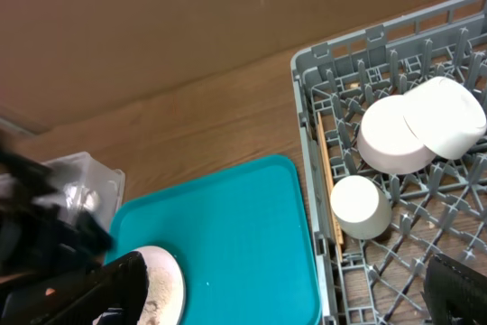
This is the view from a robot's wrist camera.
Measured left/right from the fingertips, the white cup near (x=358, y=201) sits 8 cm to the right.
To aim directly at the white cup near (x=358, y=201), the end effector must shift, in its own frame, down.
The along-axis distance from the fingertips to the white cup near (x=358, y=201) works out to 22 cm.
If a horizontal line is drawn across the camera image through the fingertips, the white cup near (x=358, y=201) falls above it.
